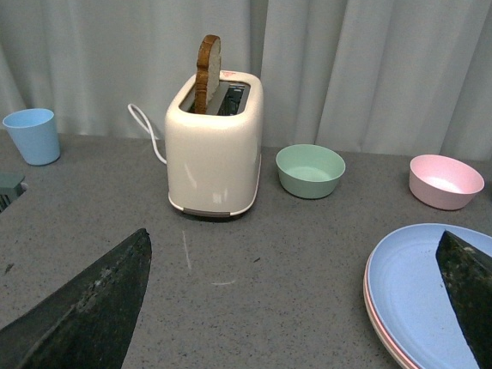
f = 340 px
What planar move lines the claw up with the blue plate at pixel [415, 294], no forward motion? [cm] Count right and down as positive.
17.9, 26.1
How far must the end effector move forward until its tips are level with the blue plate at pixel [415, 294]? [cm]
20.8
